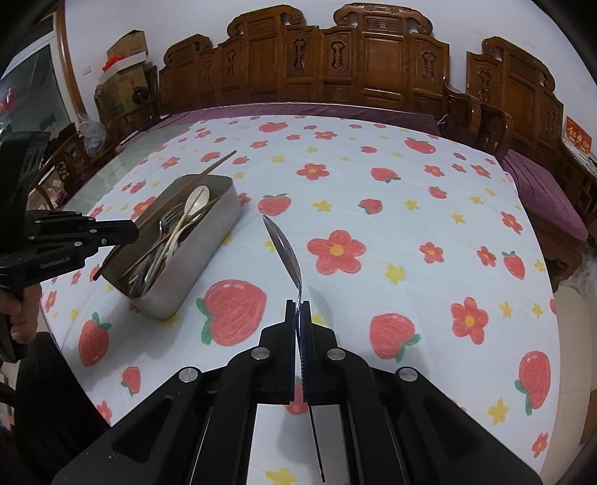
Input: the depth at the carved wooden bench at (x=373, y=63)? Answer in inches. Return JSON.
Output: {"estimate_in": 33.1}
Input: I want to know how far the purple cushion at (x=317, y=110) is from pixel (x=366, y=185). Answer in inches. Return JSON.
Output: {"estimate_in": 32.7}
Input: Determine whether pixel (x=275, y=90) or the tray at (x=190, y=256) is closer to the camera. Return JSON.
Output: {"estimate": "tray at (x=190, y=256)"}
